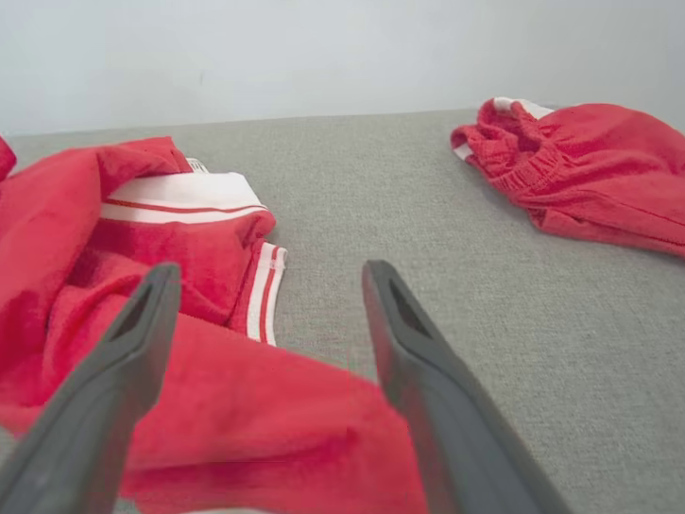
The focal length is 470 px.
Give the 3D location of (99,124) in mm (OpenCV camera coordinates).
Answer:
(-356, -196, 639)

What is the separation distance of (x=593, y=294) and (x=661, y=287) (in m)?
0.04

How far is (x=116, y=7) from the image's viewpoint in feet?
1.81

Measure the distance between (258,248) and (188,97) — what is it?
1.403 ft

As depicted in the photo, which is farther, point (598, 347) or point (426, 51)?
point (426, 51)

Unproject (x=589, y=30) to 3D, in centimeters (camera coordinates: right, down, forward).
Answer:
(30.0, -27.8, 59.9)

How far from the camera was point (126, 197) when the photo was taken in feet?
0.91

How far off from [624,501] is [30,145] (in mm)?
547

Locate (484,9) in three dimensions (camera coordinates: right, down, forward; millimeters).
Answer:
(168, -298, 579)

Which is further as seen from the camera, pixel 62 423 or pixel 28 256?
pixel 28 256

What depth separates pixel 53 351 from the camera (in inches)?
7.34

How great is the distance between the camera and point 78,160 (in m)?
0.25

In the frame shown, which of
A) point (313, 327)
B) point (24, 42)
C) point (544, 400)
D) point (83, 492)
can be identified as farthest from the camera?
point (24, 42)

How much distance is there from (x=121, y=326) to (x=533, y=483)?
7.4cm

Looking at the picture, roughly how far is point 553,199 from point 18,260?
31.0 cm

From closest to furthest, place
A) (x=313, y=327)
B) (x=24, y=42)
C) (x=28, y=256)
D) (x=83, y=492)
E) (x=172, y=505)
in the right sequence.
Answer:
1. (x=83, y=492)
2. (x=172, y=505)
3. (x=28, y=256)
4. (x=313, y=327)
5. (x=24, y=42)

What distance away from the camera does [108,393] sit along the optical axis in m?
0.07

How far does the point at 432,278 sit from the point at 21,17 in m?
0.63

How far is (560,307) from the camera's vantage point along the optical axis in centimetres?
27.6

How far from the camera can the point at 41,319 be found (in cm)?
19.6

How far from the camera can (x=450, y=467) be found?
0.227 ft

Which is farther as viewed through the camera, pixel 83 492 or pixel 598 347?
pixel 598 347

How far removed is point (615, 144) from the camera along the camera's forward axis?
363 mm
